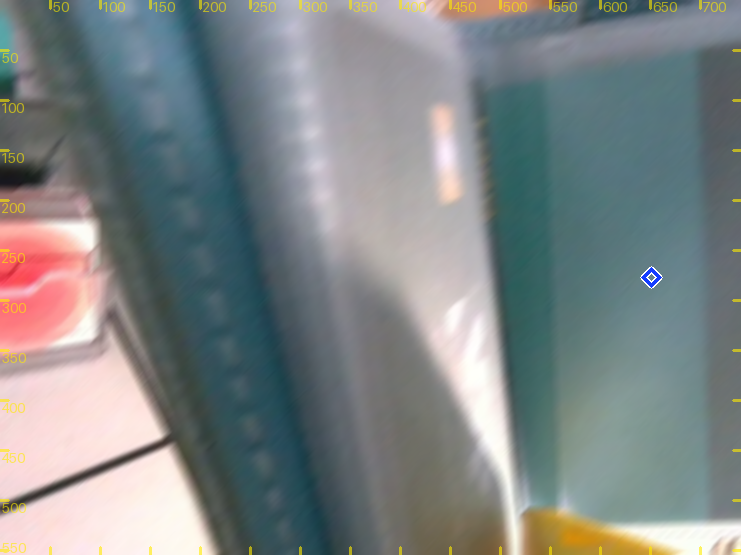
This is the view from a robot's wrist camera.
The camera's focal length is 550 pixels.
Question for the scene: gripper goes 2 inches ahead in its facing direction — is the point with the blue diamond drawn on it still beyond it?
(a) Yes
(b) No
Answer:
b
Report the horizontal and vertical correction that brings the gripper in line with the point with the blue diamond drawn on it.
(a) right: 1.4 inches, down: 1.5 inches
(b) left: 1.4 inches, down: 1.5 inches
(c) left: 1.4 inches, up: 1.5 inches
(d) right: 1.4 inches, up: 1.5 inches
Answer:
d
